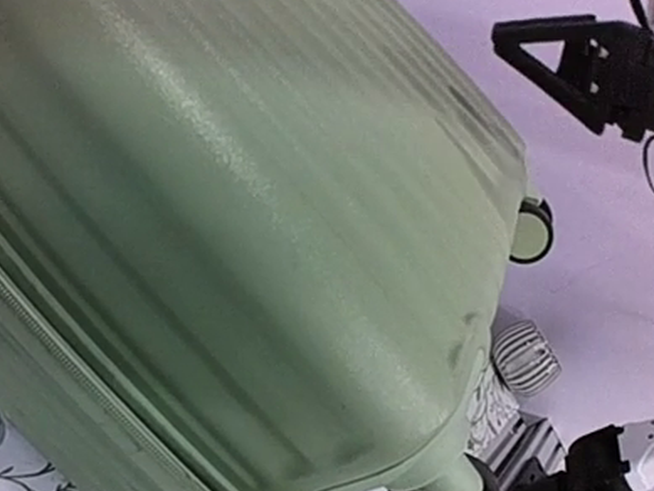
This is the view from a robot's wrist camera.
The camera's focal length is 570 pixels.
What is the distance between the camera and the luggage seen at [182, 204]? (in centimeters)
18.2 centimetres
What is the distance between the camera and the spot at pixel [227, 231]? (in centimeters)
18.3 centimetres
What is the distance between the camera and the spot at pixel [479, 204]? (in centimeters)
32.7 centimetres
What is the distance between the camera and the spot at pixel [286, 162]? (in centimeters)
20.6 centimetres
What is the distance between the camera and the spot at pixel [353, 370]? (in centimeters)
19.1 centimetres
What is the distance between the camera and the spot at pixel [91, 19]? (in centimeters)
17.5 centimetres
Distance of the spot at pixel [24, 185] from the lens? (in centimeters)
19.7 centimetres
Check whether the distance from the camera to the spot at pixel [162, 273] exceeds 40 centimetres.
No
